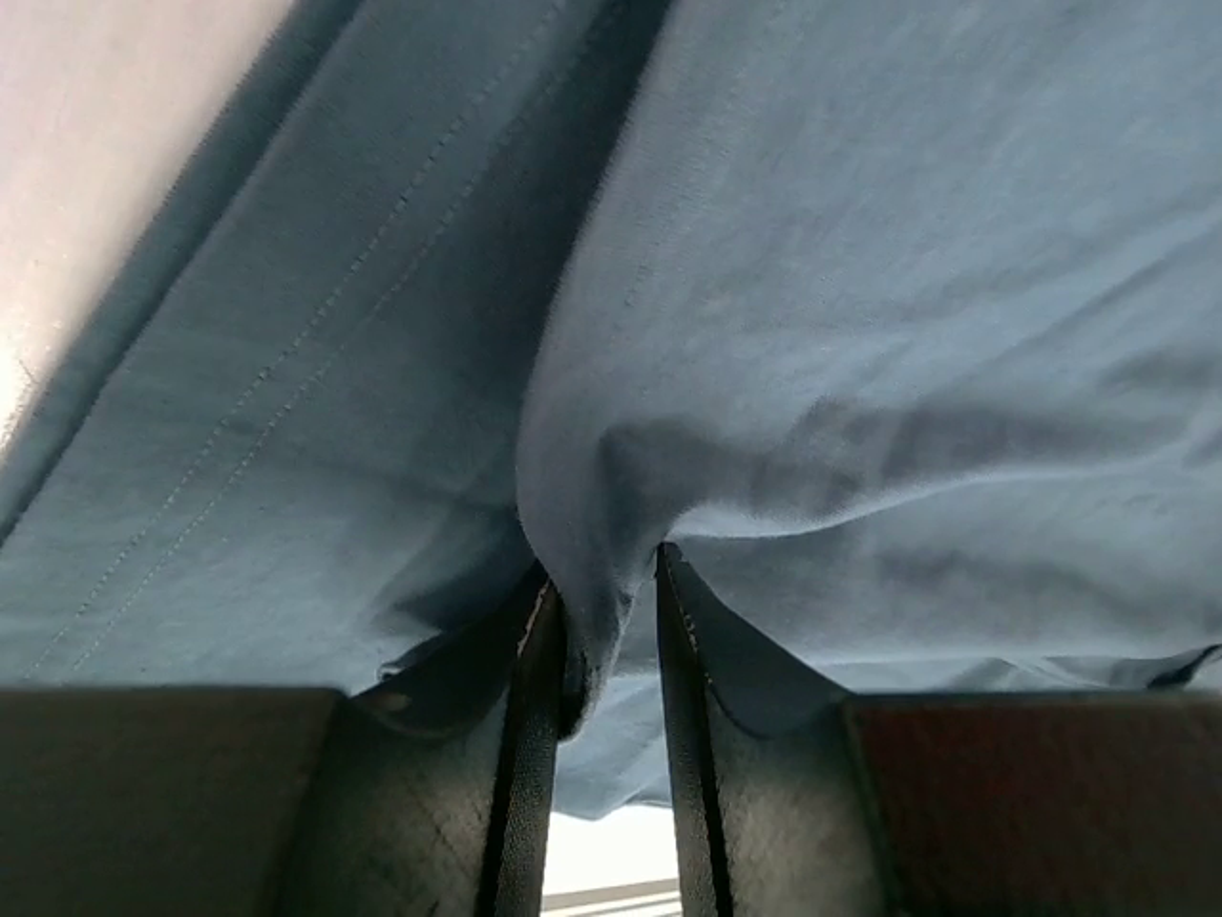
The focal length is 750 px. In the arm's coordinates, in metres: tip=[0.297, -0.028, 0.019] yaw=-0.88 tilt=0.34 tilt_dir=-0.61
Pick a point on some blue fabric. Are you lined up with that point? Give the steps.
Blue fabric: pixel (860, 287)
Spot straight below the gripper: (608, 553)
Offset right in the image ≈ 0.048 m
Offset up in the image ≈ 0.049 m
Image right, in the arm's axes = (cos(yaw), sin(yaw)) = (cos(-0.88), sin(-0.88)) = (0.637, -0.771)
Image up, in the arm's axes = (-sin(yaw), cos(yaw)) = (0.771, 0.637)
Move = offset right × image right + offset up × image up = 0.048 × (0.637, -0.771) + 0.049 × (0.771, 0.637) = (0.068, -0.006) m
New position = tip + move = (0.297, -0.028) + (0.068, -0.006) = (0.365, -0.034) m
Distance to move = √(0.068² + (-0.006)²) = 0.068 m
Lined up (within 0.02 m)? 0.068 ≥ 0.02, so no
